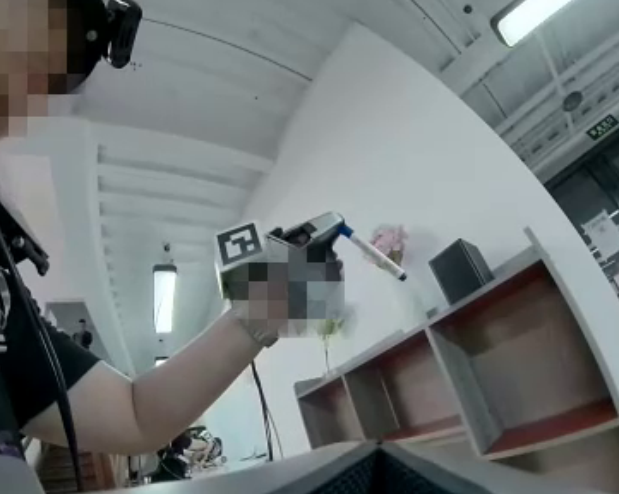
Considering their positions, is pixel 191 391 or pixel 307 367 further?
pixel 307 367

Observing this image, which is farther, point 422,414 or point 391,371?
point 391,371

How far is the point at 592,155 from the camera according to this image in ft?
6.161

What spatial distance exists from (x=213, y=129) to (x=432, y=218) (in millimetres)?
1511

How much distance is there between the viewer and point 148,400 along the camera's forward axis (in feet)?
0.926

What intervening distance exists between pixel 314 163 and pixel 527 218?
3.276 feet

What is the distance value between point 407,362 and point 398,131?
0.732 meters

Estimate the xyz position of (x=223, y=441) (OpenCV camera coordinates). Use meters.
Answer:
(-1.012, 1.928, 2.248)

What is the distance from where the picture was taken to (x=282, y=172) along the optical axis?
1.625 meters

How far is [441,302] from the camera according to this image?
563 mm

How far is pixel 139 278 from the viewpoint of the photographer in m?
2.547

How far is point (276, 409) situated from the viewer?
1.298m

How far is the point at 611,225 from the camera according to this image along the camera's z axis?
1.616 meters

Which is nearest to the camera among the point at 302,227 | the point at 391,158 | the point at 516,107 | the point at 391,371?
the point at 302,227

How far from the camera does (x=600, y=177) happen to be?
5.866 ft

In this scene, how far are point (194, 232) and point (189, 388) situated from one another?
7.260 feet

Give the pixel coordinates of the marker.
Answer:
[379, 256]

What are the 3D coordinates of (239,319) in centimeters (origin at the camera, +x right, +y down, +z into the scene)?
(-9.3, 9.0, 33.2)
